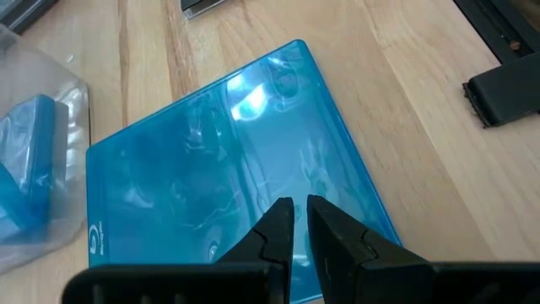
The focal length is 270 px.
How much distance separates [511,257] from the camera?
4.30 inches

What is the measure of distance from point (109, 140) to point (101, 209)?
0.155 ft

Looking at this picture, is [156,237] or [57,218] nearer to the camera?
[156,237]

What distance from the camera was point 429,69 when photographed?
143mm

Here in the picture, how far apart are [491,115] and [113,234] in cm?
21.0

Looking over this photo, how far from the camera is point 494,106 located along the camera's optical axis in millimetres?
122

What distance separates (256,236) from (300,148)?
7.7cm

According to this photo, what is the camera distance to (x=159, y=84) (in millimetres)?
207

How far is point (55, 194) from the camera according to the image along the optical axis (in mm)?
205

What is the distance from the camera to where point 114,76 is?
0.750ft

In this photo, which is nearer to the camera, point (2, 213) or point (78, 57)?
point (2, 213)

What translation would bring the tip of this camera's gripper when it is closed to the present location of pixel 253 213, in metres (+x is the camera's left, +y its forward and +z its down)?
(0.020, 0.031, 0.011)

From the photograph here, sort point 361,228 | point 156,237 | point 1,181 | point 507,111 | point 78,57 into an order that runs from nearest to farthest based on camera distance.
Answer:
point 361,228 < point 507,111 < point 156,237 < point 1,181 < point 78,57

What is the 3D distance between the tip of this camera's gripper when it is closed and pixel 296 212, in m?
0.03

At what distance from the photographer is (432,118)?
5.32 inches

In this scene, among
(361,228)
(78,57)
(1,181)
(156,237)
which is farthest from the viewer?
(78,57)

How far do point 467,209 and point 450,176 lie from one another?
0.01m

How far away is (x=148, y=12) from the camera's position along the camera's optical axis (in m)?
0.24

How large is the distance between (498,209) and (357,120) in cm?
7.3

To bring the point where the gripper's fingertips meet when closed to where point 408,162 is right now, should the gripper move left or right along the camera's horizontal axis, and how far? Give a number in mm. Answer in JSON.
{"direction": "right", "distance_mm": 57}

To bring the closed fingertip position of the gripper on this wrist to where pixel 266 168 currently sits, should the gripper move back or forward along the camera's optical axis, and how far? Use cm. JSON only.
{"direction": "forward", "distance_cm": 3.6}

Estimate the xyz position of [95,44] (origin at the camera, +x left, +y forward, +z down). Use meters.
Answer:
(0.166, 0.254, -0.104)

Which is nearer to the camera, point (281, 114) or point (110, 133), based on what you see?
point (281, 114)

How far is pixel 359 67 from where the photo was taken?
0.16 meters

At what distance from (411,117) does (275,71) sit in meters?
0.08

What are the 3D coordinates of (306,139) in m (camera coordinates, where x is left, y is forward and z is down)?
(-0.018, 0.141, -0.008)

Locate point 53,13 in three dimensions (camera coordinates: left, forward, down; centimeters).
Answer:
(24.3, 30.0, -15.7)
